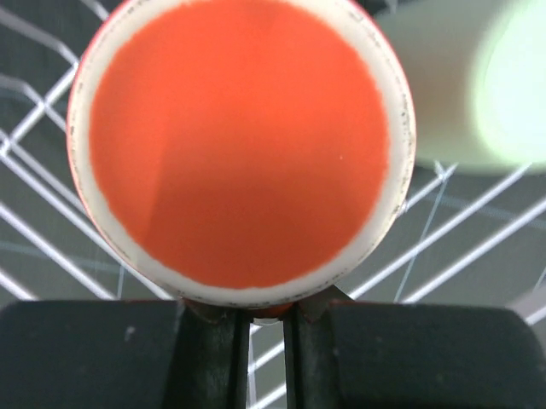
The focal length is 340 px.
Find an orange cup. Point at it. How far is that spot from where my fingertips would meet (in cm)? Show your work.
Where the fingertips would meet: at (266, 247), depth ≈ 14.9 cm
Orange cup: at (241, 129), depth ≈ 7.4 cm
Forward = object depth − fingertip depth = 7.4 − 14.9 = -7.5 cm
Right of the fingertips ≈ -0.4 cm
Down from the fingertips ≈ -3.5 cm
Distance = √(forward² + right² + down²) = √((-7.5)² + (-0.4)² + (-3.5)²) = 8.3 cm
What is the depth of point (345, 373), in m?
0.03
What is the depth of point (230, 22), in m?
0.07
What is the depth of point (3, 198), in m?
0.23
